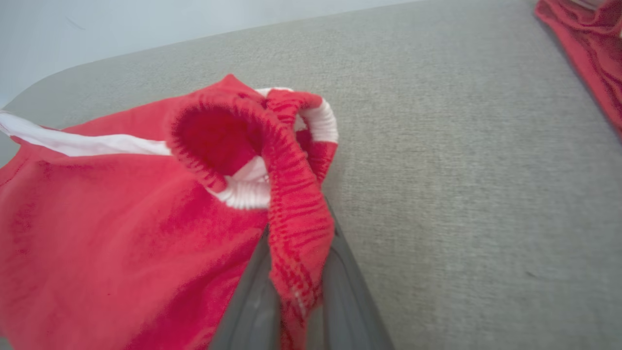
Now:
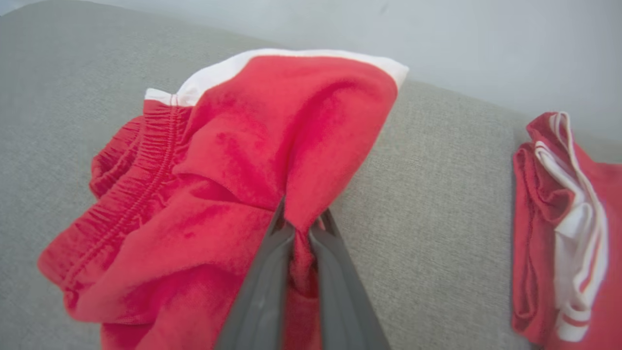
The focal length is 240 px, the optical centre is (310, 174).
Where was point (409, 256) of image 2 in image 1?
[470, 119]
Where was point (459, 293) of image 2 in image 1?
[547, 135]
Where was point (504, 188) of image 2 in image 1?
[541, 38]
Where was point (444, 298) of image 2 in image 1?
[532, 143]
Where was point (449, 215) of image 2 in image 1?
[495, 74]
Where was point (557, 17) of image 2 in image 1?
out of view
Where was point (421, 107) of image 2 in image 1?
[418, 11]
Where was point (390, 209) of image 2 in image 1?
[428, 88]
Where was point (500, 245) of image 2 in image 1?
[567, 81]
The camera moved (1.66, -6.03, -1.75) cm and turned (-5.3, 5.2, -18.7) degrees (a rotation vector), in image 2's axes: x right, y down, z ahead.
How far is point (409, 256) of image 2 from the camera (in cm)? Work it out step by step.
Match in image 1: (470, 119)
Lens distortion: small
Without the rotation = (470, 119) rotated by (5.3, -5.2, 18.7) degrees = (455, 148)
Shift in y = 148 − 256 = -108 px
Pixels from centre = 148 − 174 = -26 px
Depth = (focal length × move down − pixels from centre × move ahead) ÷ shift = (240 × (-6.03) − (-26) × (-1.75)) ÷ (-108) = (-1447.2 − 45.5) ÷ (-108) = -1492.7 ÷ (-108) = 13.8 cm
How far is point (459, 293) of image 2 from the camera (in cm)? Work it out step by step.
Match in image 1: (547, 135)
Lens distortion: too large to triangulate
Estimated depth ≈ 13.0 cm
